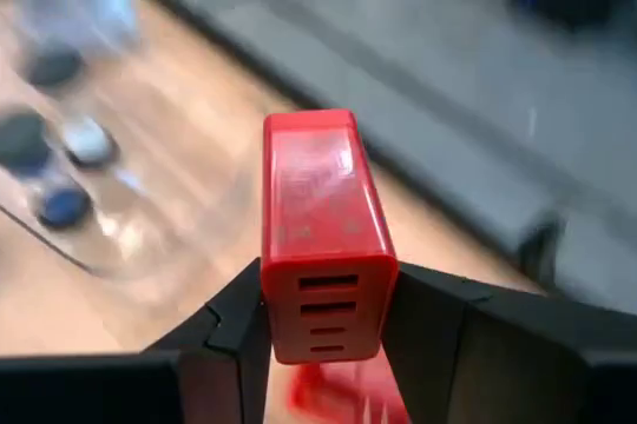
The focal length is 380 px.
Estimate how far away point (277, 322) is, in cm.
8.8
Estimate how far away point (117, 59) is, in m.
0.459
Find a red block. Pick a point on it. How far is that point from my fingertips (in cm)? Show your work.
Where the fingertips would meet: pixel (327, 275), depth ~ 10.9 cm
Red block: pixel (321, 199), depth ~ 8.6 cm
Ahead = object depth - fingertip depth = 8.6 - 10.9 = -2.3 cm
Right of the fingertips ~ -0.3 cm
Down from the fingertips ~ -2.1 cm
Distance = sqrt(ahead**2 + right**2 + down**2) = sqrt((-2.3)**2 + (-0.3)**2 + (-2.1)**2) = 3.1 cm
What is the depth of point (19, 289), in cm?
30.3
